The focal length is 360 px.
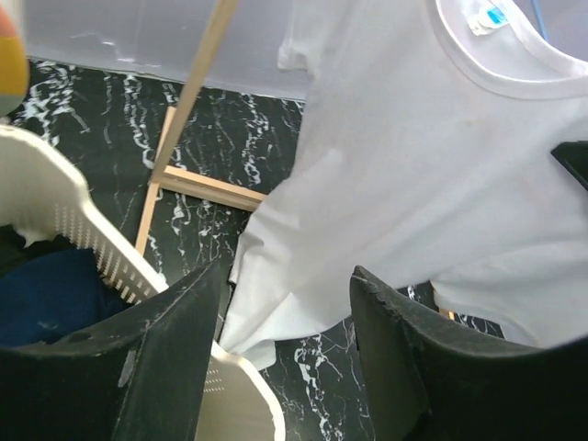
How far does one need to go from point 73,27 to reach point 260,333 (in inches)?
20.44

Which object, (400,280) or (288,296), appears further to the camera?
(288,296)

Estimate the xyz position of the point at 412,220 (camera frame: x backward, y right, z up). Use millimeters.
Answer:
(-358, 124, 2)

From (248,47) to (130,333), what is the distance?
65.4 centimetres

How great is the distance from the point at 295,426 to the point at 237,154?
44.0 centimetres

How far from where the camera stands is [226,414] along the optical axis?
373 mm

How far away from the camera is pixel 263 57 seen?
0.665 meters

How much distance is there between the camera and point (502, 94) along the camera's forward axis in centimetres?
29.4

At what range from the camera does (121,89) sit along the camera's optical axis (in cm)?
57.8

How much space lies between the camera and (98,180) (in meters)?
0.504

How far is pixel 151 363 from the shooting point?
0.242 feet

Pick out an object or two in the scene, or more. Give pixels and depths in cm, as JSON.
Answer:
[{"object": "white laundry basket", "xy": [83, 239], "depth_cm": 36.7}, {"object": "dark blue garment", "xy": [46, 303], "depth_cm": 31.1}]

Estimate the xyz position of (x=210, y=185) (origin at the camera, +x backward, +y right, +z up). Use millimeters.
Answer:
(-532, -113, 56)

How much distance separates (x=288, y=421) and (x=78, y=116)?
53.4 centimetres

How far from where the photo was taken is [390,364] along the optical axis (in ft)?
0.283

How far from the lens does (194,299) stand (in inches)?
4.16

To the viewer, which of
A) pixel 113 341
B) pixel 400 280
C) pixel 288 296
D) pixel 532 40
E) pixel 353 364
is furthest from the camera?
pixel 353 364

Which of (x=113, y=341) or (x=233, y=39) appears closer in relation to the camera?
(x=113, y=341)
